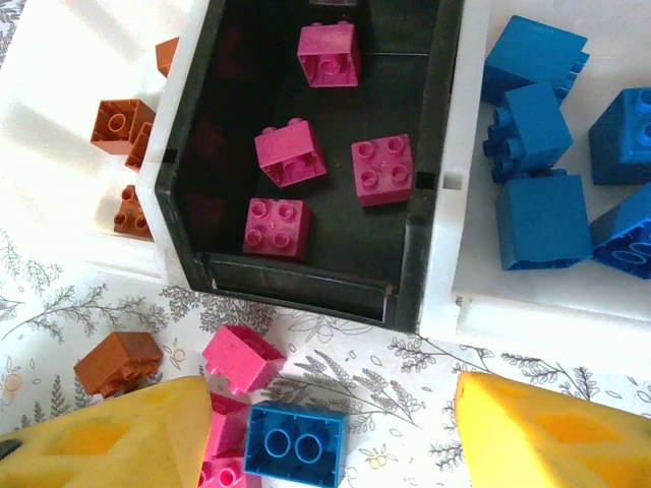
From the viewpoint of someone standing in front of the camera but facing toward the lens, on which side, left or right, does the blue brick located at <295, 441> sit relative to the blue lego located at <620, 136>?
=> right
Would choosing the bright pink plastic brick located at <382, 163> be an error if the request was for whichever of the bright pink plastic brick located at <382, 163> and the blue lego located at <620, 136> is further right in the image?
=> yes
